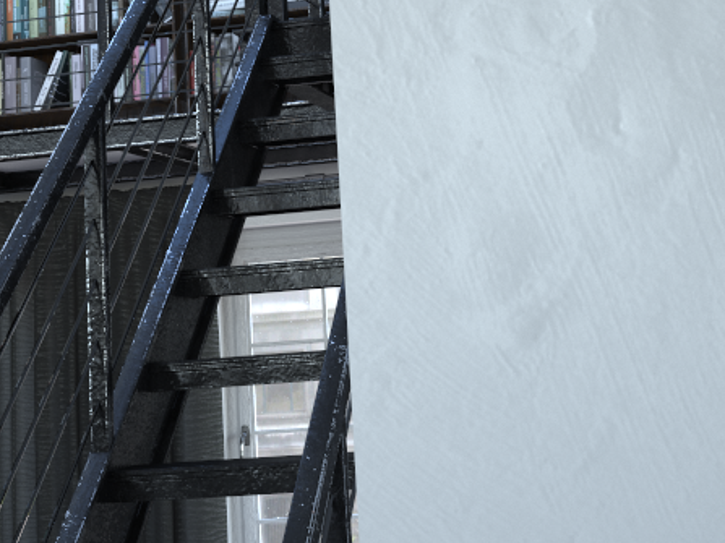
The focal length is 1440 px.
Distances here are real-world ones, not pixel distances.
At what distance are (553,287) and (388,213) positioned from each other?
0.11 m

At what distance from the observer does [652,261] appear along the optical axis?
0.87 m

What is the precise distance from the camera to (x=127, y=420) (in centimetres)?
264

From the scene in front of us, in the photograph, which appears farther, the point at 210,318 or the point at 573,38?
the point at 210,318

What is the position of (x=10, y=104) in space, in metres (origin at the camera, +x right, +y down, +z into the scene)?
(-1.40, -0.67, 5.81)

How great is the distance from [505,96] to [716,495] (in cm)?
27

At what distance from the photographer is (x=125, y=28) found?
272cm

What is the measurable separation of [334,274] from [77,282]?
323cm

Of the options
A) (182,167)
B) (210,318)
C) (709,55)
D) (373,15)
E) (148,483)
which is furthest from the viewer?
(182,167)

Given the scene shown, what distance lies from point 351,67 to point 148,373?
1.88m

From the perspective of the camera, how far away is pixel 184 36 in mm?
5713

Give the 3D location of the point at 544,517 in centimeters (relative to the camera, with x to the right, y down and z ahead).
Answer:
(11, 15, 88)

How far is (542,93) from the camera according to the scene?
89cm

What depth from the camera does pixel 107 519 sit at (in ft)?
8.34

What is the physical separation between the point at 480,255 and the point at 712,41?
0.20 metres

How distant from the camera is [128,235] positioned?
5.84 meters

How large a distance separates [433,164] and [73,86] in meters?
5.02

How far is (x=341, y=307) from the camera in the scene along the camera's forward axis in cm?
199

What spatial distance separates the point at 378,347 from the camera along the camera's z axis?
0.91 meters

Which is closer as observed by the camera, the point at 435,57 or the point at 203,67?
the point at 435,57

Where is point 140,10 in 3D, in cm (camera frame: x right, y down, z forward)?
(-43, -50, 276)

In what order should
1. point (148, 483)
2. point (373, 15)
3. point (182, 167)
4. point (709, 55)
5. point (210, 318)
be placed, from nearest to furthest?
point (709, 55)
point (373, 15)
point (148, 483)
point (210, 318)
point (182, 167)

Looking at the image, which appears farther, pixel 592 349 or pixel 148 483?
pixel 148 483
